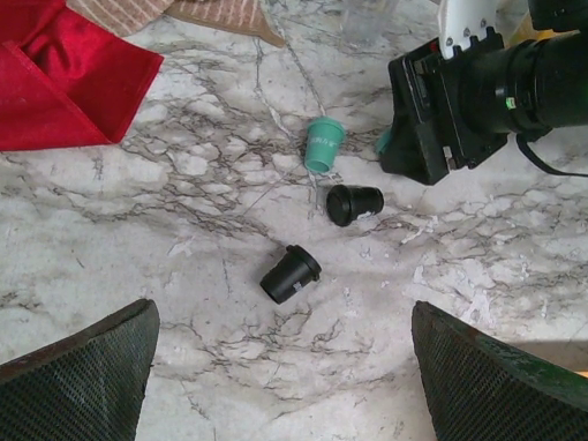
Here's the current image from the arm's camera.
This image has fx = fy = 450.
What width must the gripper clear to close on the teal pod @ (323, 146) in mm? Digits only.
31
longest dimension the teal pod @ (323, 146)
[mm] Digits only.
49
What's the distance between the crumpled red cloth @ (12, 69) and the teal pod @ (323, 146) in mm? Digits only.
262
